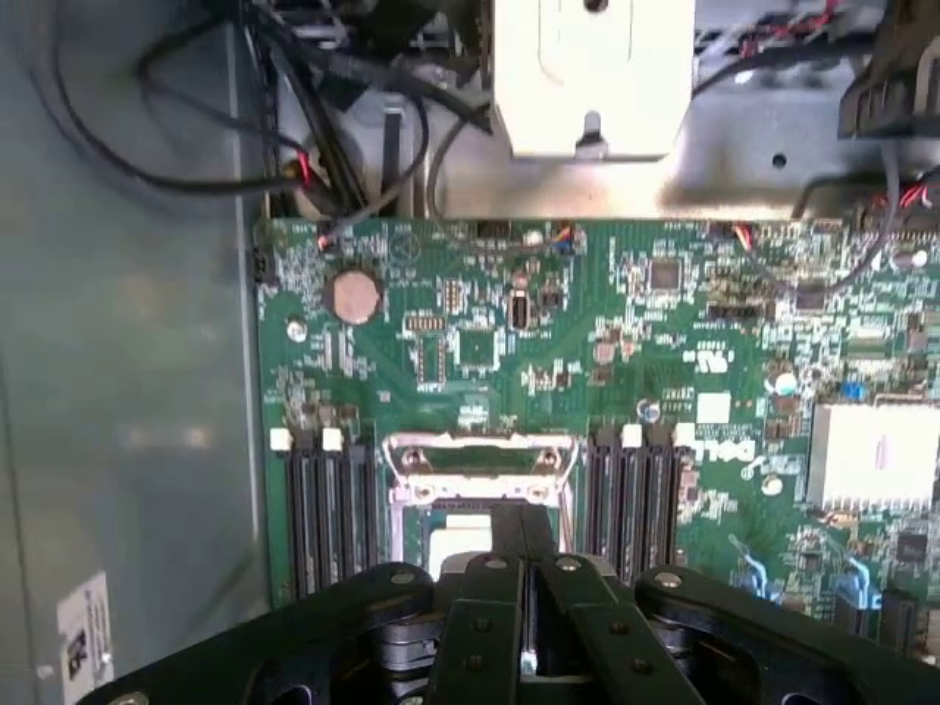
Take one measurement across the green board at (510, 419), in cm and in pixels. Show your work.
True size ≈ 22.4 cm
Endpoints: (263, 419), (812, 419)
Apparent size = 812 − 263 = 549 px
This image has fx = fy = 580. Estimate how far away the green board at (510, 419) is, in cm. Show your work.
Depth = focal length × true size / apparent size = 580 × 22.4 / 549 = 23.7 cm
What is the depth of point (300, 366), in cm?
23.4
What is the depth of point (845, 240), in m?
0.222
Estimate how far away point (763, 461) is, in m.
0.236
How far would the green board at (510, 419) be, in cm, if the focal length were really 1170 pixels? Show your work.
Depth = focal length × true size / apparent size = 1170 × 22.4 / 549 = 47.7 cm
